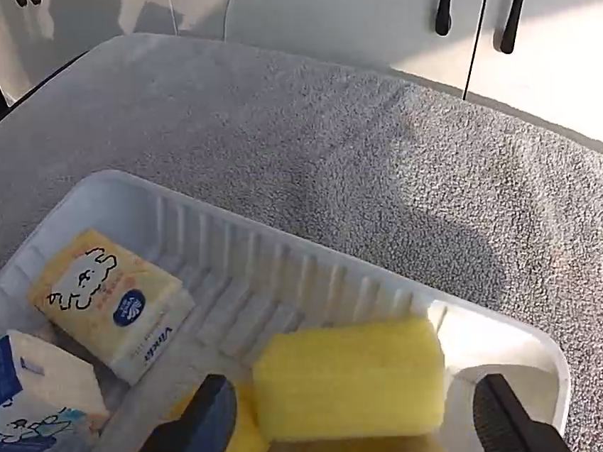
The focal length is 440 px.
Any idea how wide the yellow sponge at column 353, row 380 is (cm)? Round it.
Around 4 centimeters, I'd say.
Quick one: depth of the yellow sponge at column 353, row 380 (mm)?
The depth is 134 millimeters.
